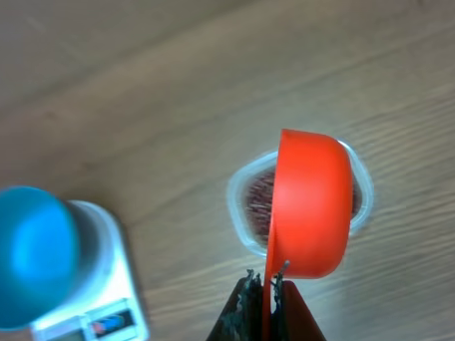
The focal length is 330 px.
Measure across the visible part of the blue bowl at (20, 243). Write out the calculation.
True size ≈ 16.7 cm
Edge pixels: (19, 186), (19, 328)
Apparent size = 328 - 186 = 142 px
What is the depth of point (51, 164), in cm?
51.7
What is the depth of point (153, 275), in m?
0.454
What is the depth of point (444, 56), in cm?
43.9
